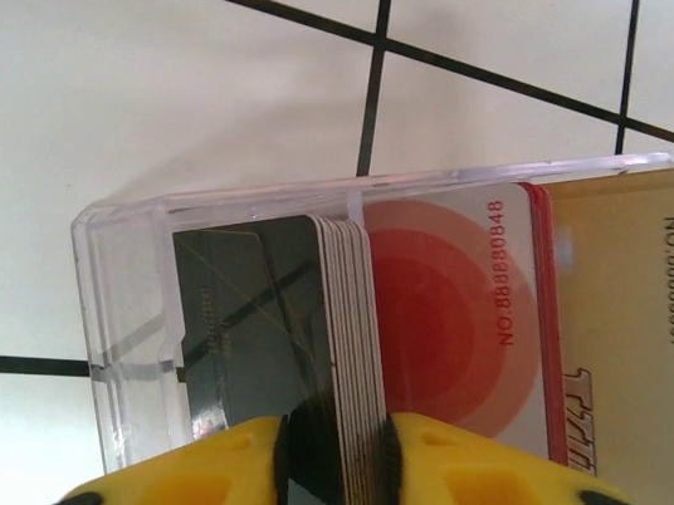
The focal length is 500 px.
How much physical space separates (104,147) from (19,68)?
0.98 inches

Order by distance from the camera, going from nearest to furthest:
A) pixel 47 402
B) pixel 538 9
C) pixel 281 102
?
pixel 47 402, pixel 281 102, pixel 538 9

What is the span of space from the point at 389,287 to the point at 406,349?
13 mm

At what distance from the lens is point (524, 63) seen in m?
0.17

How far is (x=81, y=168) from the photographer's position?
0.12 meters

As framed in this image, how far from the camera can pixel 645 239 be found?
0.10 meters

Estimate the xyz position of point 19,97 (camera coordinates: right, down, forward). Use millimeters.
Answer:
(-73, -36, 112)

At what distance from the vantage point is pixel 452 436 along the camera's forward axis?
79 mm

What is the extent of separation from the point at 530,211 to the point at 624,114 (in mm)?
115

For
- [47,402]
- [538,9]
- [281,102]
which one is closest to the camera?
[47,402]

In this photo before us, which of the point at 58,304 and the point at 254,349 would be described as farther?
the point at 58,304

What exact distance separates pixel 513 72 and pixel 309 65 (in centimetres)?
7.1

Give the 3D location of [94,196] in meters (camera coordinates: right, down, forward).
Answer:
(-0.059, -0.014, 0.119)

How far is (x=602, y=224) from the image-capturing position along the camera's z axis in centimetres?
10.3

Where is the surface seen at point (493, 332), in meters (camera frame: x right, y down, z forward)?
(0.030, 0.016, 0.097)

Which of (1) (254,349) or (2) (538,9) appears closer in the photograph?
(1) (254,349)

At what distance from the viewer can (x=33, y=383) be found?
11.4 cm

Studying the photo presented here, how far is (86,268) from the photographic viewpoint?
118mm

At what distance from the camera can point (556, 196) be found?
108mm

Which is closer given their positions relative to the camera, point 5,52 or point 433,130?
point 5,52

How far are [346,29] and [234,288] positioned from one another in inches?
3.50

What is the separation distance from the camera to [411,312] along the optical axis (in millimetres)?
95

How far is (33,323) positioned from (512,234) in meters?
0.11
